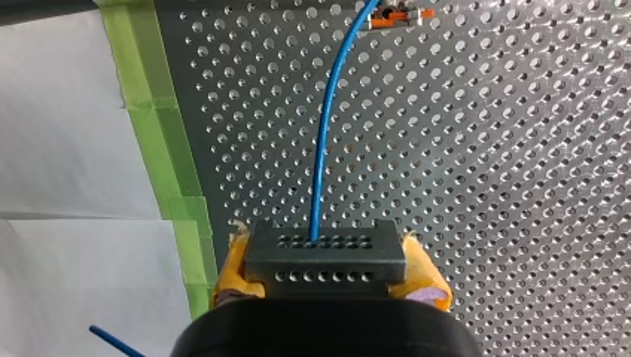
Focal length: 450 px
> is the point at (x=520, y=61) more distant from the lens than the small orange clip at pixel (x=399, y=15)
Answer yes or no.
Yes
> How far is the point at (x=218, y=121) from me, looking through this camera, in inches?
Estimated at 16.7 in.
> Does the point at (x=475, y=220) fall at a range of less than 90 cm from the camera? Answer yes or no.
Yes
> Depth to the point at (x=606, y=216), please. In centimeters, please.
Looks like 42.2 cm.
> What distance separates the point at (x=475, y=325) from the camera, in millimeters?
About 489 mm from the camera.
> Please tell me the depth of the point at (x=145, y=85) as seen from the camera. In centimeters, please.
Approximately 41.5 cm.
